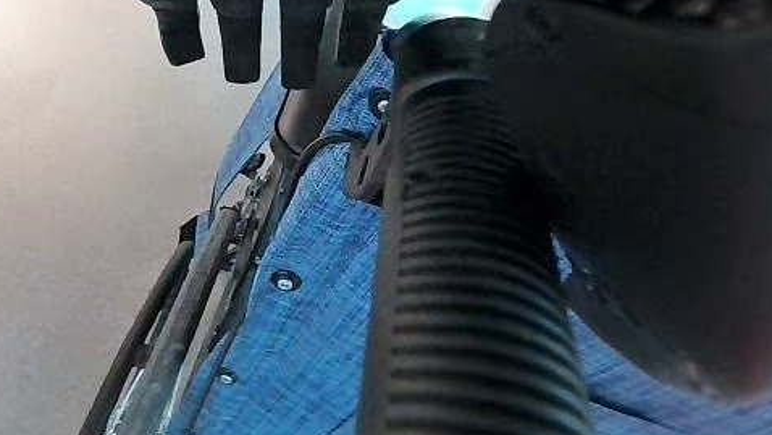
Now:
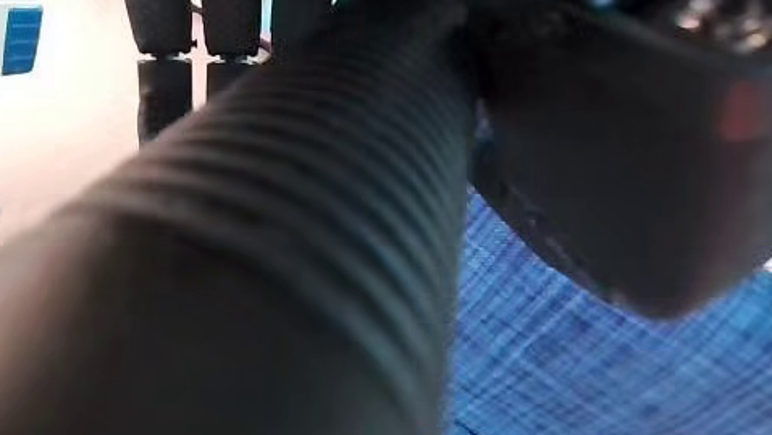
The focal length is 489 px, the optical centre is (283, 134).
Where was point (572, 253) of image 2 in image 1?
on the gripper
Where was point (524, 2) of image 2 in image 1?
on the gripper
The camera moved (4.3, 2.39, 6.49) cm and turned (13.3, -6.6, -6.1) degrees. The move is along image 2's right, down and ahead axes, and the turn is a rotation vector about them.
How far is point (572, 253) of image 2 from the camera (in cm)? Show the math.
In image 1: it moves with the camera, so can't triangulate
Depth by eye ≈ 6.6 cm
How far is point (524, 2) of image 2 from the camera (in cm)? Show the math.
In image 1: it moves with the camera, so can't triangulate
Depth by eye ≈ 5.9 cm
